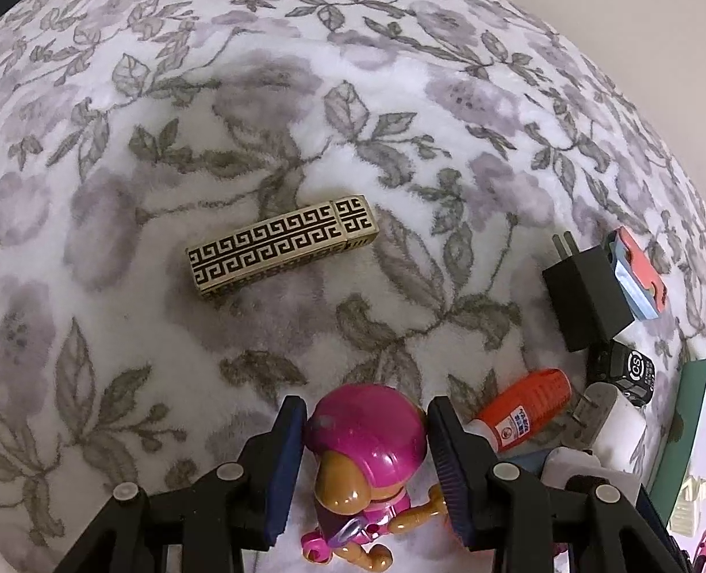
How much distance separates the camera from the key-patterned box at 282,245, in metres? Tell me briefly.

The depth of the key-patterned box at 282,245 is 0.141 m.

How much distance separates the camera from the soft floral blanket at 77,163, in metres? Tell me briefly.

The depth of the soft floral blanket at 77,163 is 0.143 m.

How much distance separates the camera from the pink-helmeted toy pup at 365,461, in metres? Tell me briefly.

The depth of the pink-helmeted toy pup at 365,461 is 0.094 m.

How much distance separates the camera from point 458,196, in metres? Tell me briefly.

The depth of point 458,196 is 0.185 m.

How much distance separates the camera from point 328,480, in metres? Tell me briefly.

The depth of point 328,480 is 0.090 m.

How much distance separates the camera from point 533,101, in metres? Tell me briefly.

The depth of point 533,101 is 0.232 m.

